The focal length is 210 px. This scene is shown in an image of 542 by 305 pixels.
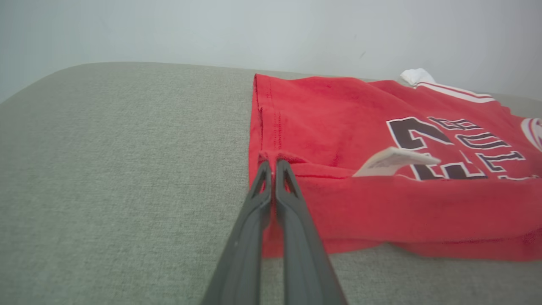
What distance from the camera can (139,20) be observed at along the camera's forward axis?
42.0 centimetres

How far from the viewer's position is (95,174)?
161mm

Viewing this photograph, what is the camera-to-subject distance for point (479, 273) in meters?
0.136

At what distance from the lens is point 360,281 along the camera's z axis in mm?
128

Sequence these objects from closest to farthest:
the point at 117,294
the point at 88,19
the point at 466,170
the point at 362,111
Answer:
1. the point at 117,294
2. the point at 466,170
3. the point at 362,111
4. the point at 88,19

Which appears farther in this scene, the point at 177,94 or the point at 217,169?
the point at 177,94

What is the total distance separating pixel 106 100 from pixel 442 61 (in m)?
0.719

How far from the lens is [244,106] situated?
0.243 meters

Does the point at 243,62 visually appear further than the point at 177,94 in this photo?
Yes

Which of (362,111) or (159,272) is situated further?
(362,111)

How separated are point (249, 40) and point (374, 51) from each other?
30.3 cm

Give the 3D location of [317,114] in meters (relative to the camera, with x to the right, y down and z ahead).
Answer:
(0.052, -0.054, 0.236)

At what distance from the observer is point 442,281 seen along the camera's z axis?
5.15 inches

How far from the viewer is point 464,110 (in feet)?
0.951

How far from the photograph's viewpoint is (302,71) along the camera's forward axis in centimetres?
51.7

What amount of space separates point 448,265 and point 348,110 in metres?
0.176

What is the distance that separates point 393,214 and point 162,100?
10.24 inches

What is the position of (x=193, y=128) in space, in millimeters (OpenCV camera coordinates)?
(-80, -33, 206)

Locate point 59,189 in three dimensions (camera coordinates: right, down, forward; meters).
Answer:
(-0.165, 0.022, 0.150)

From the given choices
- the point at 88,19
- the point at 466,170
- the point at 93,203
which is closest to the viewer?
the point at 93,203

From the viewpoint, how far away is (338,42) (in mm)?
473

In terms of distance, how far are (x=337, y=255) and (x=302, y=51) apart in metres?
0.477
